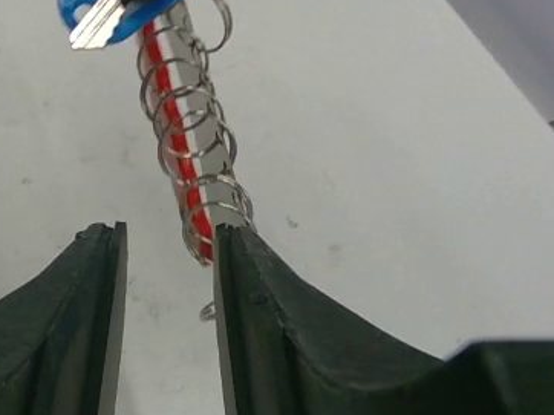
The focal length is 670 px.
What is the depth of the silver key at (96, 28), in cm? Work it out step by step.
True size: about 1.6 cm
Edges: (79, 50), (119, 1)
Size in pixels = sqrt((119 - 79)^2 + (50 - 1)^2) = 63 px
Depth = focal length * true size / size in pixels = 670 * 1.6 / 63 = 17.0 cm
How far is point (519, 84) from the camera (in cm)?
63.2
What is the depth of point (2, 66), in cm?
55.0
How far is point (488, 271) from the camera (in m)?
0.494
